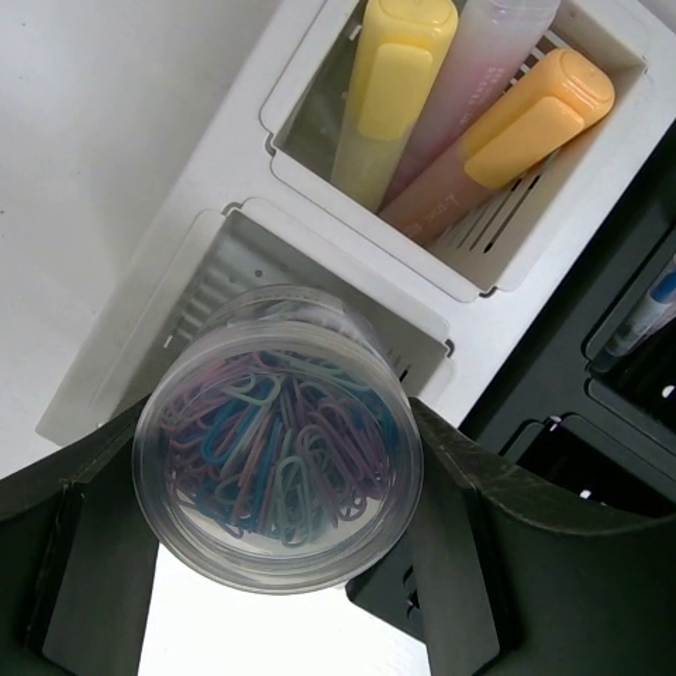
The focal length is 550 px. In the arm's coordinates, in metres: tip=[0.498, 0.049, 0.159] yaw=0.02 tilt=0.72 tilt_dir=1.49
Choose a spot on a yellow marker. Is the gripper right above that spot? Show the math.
Yellow marker: at (406, 35)
Where the gripper would land: (286, 405)
Offset right in the image ≈ 0.032 m
Offset up in the image ≈ 0.094 m
Image right, in the arm's axes = (cos(yaw), sin(yaw)) = (cos(0.02), sin(0.02)) = (1.000, 0.020)
Image up, in the arm's axes = (-sin(yaw), cos(yaw)) = (-0.020, 1.000)
Move = offset right × image right + offset up × image up = 0.032 × (1.000, 0.020) + 0.094 × (-0.020, 1.000) = (0.030, 0.095) m
New position = tip + move = (0.498, 0.049) + (0.030, 0.095) = (0.528, 0.144) m
Distance to move = √(0.030² + 0.095²) = 0.100 m
Lined up (within 0.02 m)? 0.100 ≥ 0.02, so no
